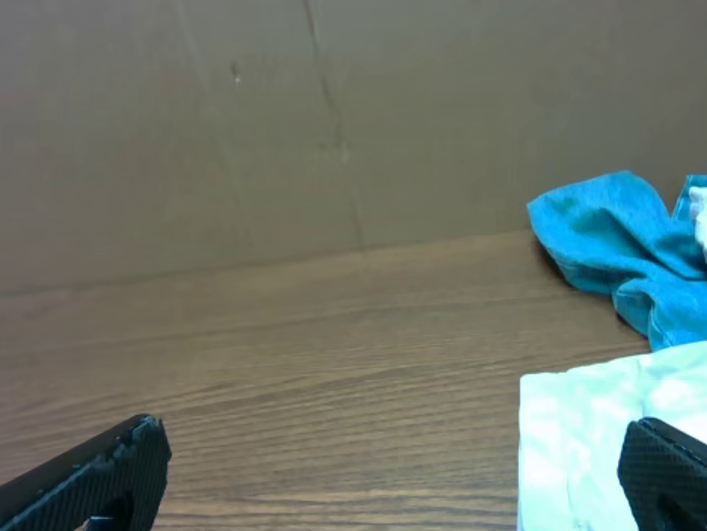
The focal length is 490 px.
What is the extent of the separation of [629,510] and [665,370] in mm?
97

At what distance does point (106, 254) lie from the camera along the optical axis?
71.5cm

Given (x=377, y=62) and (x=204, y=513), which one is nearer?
(x=204, y=513)

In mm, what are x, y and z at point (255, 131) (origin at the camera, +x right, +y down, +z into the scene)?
(-116, -161, 599)

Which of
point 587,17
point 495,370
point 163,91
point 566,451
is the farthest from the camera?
point 163,91

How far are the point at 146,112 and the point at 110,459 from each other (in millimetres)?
607

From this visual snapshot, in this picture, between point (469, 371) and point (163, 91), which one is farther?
point (163, 91)

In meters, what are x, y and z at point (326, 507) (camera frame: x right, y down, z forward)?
(-0.016, 0.149, 0.303)

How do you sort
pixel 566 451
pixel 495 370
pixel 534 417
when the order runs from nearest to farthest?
pixel 566 451, pixel 534 417, pixel 495 370

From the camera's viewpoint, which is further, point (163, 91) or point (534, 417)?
point (163, 91)

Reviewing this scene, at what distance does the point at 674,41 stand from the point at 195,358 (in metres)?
0.60

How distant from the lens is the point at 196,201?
0.66m

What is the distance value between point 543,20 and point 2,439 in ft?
2.14

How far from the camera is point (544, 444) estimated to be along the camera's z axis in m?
0.29

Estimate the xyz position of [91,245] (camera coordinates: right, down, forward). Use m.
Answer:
(-0.364, -0.029, 0.711)

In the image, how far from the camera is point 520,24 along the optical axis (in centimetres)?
50.5

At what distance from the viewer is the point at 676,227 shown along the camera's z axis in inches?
15.68

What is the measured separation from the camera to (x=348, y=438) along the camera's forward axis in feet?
1.15

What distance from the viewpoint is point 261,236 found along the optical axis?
665mm

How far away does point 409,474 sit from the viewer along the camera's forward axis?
311mm

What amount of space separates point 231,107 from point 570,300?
1.429 ft

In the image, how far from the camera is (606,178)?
1.660 ft

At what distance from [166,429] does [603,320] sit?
0.38 metres
